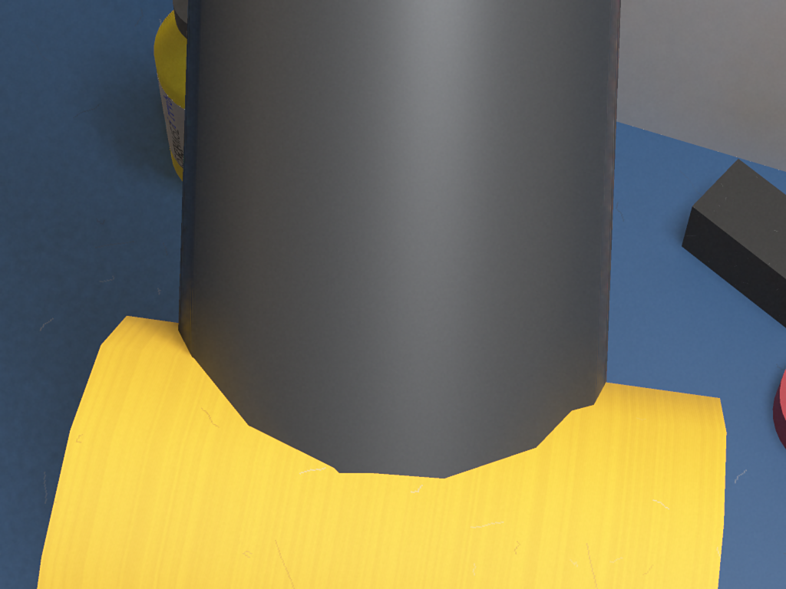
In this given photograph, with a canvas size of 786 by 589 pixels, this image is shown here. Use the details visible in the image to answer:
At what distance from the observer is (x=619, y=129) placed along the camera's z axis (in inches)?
40.70

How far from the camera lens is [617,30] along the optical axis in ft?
1.363

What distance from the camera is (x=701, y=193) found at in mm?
1020

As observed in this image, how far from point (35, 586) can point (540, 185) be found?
23.41 inches

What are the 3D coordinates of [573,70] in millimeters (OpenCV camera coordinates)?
(31, -38, 394)

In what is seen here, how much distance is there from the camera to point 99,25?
1.055 meters

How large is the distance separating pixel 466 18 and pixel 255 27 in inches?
1.41

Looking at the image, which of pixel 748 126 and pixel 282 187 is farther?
pixel 748 126

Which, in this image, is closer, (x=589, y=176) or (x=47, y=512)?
(x=589, y=176)

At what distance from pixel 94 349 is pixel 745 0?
308mm

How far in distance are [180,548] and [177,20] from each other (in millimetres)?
562

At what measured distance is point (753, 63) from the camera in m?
0.958

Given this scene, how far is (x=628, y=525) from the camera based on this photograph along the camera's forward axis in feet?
1.247

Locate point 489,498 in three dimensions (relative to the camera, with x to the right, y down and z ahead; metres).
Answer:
(0.016, 0.034, 0.382)

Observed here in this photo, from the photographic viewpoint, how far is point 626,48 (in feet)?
3.215

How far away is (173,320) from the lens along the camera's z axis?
39.10 inches

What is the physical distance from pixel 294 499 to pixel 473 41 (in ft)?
0.265

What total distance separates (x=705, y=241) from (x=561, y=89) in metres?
0.606

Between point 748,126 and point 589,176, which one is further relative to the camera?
point 748,126

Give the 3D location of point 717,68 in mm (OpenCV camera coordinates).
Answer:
(135, -94, 970)

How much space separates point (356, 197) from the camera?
382 millimetres
